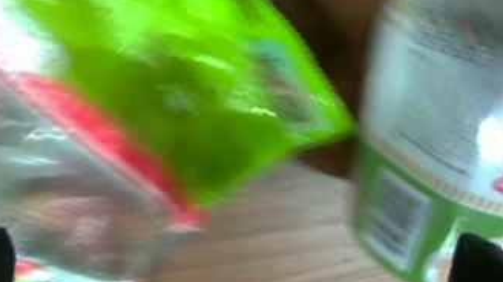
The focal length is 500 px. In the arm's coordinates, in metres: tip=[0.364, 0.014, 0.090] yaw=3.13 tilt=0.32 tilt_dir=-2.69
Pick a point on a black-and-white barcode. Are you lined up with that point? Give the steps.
Black-and-white barcode: pixel (397, 215)
Spot straight below the gripper: (172, 128)
Offset right in the picture ≈ 0.078 m
Offset up in the picture ≈ -0.039 m
Picture right, in the arm's axes = (cos(yaw), sin(yaw)) = (cos(3.13), sin(3.13)) = (-1.000, 0.012)
Picture up, in the arm's axes = (-sin(yaw), cos(yaw)) = (-0.012, -1.000)
Move = offset right · picture right + offset up · picture up = 0.078 · (-1.000, 0.012) + (-0.039) · (-0.012, -1.000) = (-0.078, 0.040) m
Goal = tip + move = (0.364, 0.014) + (-0.078, 0.040) = (0.286, 0.054) m
Length of the move = √((-0.078)² + 0.040²) = 0.088 m
Lined up (within 0.02 m)? 0.088 ≥ 0.02, so no
